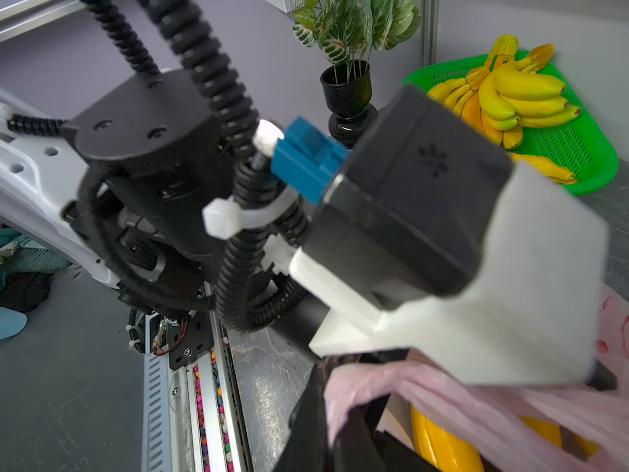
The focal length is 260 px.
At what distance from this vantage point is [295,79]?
1.937ft

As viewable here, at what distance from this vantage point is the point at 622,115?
40.2 cm

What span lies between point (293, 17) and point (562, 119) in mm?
431

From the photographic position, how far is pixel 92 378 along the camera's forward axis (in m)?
0.467

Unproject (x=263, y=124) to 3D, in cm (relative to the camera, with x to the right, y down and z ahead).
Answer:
(-1.4, -3.0, 7.5)

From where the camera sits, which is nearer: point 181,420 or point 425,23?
point 181,420

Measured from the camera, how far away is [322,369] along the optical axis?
3.65 inches

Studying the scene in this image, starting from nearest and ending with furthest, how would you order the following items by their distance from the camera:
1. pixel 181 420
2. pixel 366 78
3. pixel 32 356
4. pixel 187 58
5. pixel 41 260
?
pixel 187 58 → pixel 181 420 → pixel 366 78 → pixel 32 356 → pixel 41 260

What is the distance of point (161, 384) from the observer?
425mm

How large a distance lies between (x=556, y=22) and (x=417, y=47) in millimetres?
313

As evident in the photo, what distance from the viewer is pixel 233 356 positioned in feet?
1.367

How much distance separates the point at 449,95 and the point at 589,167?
26.0 centimetres

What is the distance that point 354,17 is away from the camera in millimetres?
402

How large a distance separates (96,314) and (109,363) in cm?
12.4

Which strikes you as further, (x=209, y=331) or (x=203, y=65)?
(x=209, y=331)

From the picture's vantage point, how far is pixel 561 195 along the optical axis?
0.059 meters

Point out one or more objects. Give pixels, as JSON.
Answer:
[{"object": "banana", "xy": [440, 445]}]

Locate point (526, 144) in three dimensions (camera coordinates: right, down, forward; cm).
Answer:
(39.4, -15.9, 47.0)
